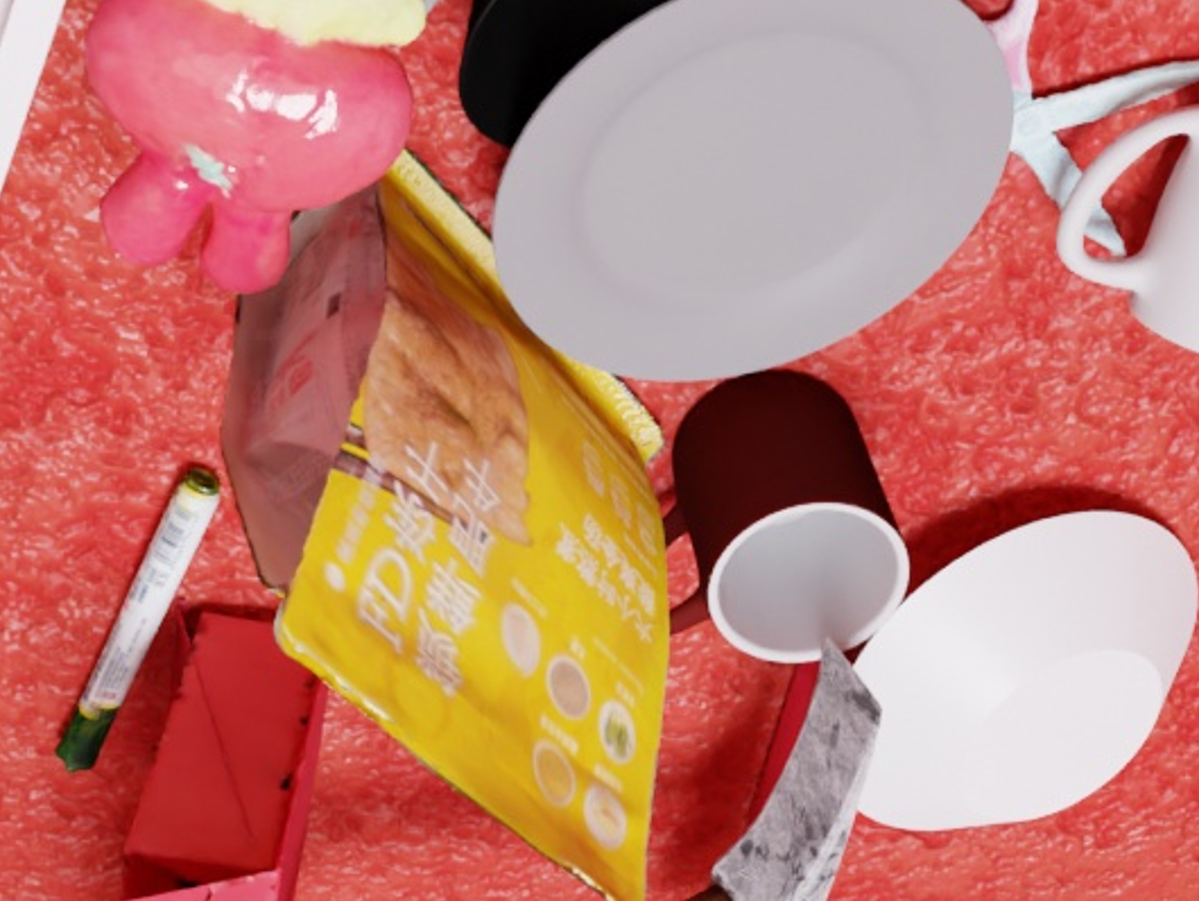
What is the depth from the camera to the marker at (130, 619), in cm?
77.9
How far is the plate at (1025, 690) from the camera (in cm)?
85.3
